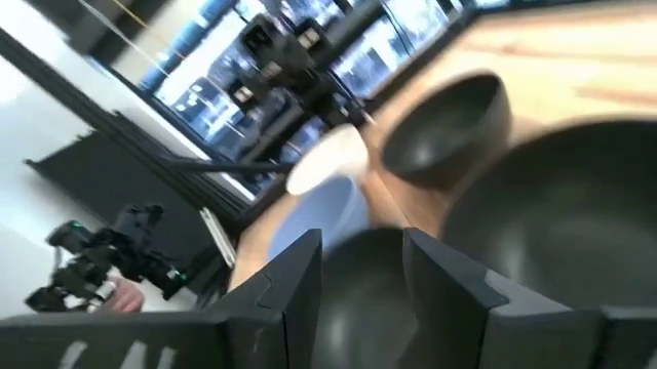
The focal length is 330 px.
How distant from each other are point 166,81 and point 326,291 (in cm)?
370.7

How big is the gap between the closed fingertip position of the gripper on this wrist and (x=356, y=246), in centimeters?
22.5

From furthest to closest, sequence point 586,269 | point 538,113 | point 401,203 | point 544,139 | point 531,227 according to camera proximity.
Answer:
1. point 401,203
2. point 538,113
3. point 531,227
4. point 544,139
5. point 586,269

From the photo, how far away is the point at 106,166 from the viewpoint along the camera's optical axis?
2.411 metres

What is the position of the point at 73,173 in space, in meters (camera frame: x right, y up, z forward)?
(-1.861, 0.078, 2.353)

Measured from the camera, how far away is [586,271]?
0.729 ft

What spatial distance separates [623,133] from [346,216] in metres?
0.236

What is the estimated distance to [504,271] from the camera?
10.43 inches

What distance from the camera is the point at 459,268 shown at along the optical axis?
7.6 cm

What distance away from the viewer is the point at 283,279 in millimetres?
70

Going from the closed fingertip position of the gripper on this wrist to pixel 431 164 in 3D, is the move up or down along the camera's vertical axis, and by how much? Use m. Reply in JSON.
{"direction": "up", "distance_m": 0.038}

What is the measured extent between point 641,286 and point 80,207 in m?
3.064

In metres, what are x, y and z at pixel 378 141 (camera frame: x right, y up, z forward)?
(0.085, 0.081, 0.634)

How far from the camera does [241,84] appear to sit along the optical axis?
557mm

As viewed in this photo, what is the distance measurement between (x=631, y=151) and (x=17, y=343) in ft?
0.932

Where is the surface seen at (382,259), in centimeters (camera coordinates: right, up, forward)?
(4.7, -7.2, 32.0)

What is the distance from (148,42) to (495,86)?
3.841 metres

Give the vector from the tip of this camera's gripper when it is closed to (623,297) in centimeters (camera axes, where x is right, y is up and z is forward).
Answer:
(16.3, -4.9, 8.8)

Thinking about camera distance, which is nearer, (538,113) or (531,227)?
(531,227)

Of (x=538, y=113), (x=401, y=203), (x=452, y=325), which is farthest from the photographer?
(x=401, y=203)

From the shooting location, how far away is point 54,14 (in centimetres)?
315.5

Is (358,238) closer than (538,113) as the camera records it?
Yes

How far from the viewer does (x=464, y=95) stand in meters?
0.402

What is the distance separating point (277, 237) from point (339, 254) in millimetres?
165

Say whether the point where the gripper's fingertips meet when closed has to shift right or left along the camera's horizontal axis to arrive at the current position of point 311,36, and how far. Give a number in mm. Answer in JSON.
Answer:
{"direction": "left", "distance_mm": 47}

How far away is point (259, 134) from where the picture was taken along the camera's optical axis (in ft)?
4.101

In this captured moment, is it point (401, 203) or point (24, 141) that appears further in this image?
point (24, 141)
